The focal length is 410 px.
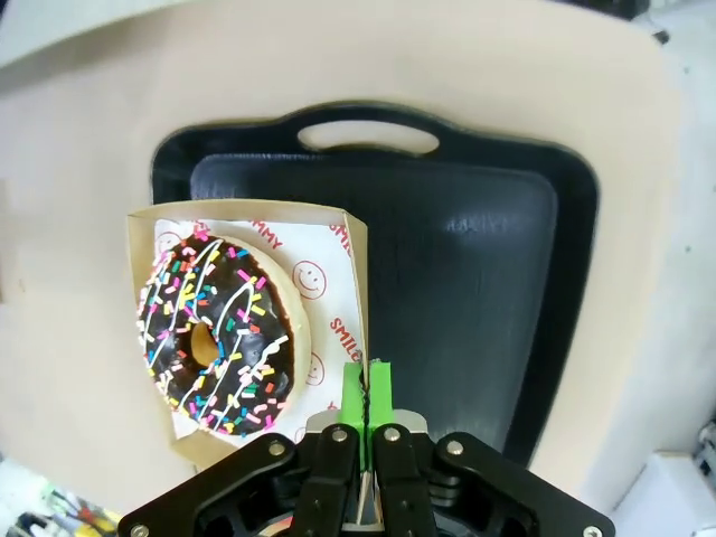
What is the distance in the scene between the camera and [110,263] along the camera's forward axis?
0.300m

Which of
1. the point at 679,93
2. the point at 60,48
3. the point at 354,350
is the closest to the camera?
the point at 354,350

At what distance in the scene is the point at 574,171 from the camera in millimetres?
216

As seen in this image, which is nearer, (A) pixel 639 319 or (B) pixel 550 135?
(B) pixel 550 135

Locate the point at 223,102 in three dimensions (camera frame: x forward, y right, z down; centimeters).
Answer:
(24.9, -9.2, -11.9)

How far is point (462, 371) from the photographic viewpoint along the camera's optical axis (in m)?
0.285

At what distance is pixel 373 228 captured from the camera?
0.260 meters

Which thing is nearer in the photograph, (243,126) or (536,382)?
(243,126)

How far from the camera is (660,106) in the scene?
20.9 centimetres

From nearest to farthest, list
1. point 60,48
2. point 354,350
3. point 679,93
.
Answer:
point 354,350
point 679,93
point 60,48

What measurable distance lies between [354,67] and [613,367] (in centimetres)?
29.4

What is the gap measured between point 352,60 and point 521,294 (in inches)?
7.47

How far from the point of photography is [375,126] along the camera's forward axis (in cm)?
23.5

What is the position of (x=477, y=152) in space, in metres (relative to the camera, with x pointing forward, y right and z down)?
(0.228, 0.071, -0.075)

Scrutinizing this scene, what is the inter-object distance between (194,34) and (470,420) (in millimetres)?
356

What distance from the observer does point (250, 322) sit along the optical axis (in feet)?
0.495

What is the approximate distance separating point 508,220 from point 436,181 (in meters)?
0.053

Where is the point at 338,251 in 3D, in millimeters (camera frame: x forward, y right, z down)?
(153, -8, -10)

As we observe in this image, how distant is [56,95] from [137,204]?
0.139 m

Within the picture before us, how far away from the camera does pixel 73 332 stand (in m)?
0.332

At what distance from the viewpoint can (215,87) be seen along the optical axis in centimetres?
24.6

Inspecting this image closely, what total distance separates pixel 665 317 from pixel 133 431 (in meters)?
1.512

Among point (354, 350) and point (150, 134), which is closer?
point (354, 350)
